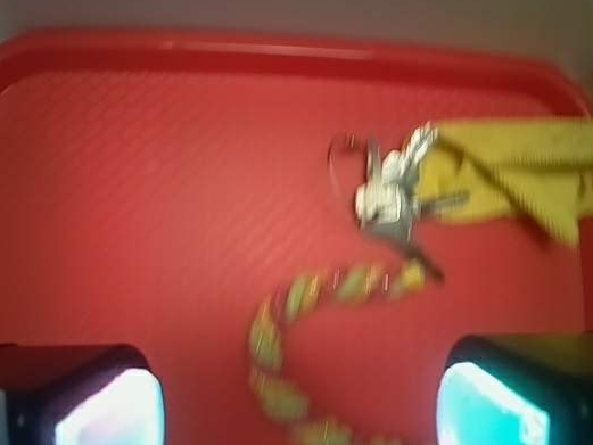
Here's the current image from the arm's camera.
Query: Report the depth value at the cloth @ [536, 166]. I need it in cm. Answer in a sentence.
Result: Looking through the camera, the cloth @ [536, 166] is about 21.7 cm away.
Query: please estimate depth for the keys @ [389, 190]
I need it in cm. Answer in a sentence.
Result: Relative to the camera, the keys @ [389, 190] sits at a depth of 21.8 cm.
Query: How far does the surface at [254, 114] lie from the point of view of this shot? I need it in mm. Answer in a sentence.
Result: The surface at [254, 114] sits 229 mm from the camera.
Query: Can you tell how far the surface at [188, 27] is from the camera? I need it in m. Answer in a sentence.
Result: The camera sees the surface at [188, 27] at a depth of 0.222 m.
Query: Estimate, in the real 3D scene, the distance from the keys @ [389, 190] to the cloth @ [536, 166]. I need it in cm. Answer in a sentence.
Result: Taking depth into account, the keys @ [389, 190] and the cloth @ [536, 166] are 8.8 cm apart.
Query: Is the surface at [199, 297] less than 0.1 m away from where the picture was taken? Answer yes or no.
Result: No.
